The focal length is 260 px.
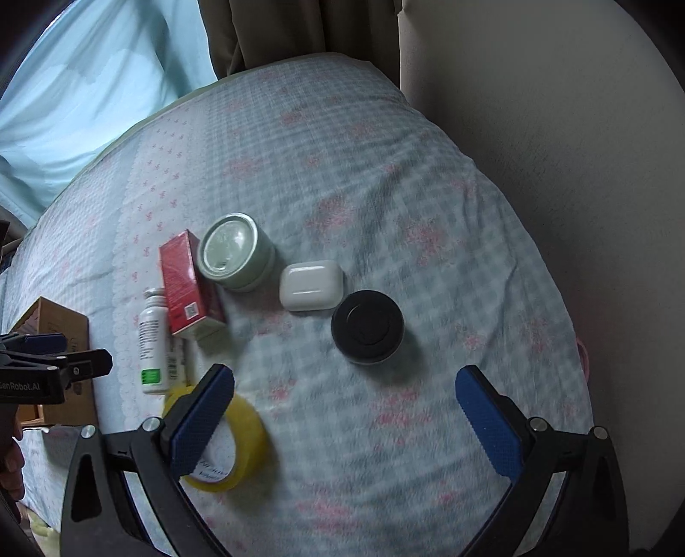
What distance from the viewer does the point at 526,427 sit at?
6.1 centimetres

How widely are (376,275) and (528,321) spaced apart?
6.23 inches

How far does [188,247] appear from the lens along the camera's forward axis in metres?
0.226

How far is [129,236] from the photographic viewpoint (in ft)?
0.942

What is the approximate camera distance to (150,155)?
0.350 m

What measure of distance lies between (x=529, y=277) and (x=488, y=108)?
0.356 metres

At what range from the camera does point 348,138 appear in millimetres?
303

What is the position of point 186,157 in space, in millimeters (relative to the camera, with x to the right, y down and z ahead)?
(-252, -220, 328)

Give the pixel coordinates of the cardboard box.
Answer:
[55, 321]

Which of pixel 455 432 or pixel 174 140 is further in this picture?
pixel 174 140

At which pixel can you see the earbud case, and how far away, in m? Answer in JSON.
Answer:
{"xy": [310, 285], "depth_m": 0.225}

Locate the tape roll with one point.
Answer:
(231, 445)

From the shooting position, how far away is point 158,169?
0.330m

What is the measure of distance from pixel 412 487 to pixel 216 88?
0.744m

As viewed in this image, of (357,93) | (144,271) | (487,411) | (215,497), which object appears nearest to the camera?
(487,411)

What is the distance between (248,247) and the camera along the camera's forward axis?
21.6cm

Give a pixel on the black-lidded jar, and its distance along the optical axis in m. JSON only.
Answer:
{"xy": [366, 327], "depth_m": 0.183}

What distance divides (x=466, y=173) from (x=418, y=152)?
0.218 feet

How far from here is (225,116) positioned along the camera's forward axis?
354mm

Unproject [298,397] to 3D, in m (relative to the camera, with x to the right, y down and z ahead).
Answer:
(-0.037, 0.089, 0.209)

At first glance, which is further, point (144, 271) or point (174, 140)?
point (174, 140)
